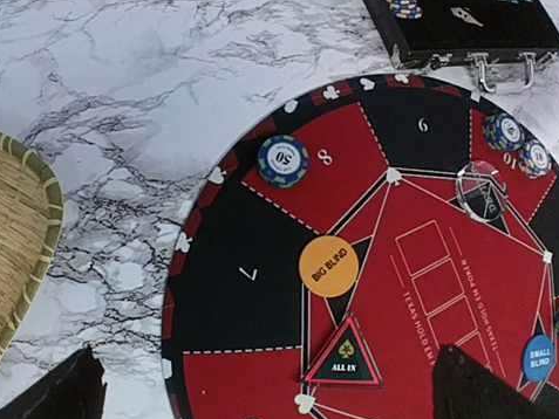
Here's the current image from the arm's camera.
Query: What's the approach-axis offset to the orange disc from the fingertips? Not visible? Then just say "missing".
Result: 18.0 centimeters
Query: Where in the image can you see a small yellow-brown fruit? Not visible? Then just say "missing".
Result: missing
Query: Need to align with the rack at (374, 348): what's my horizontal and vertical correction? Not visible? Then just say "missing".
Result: missing
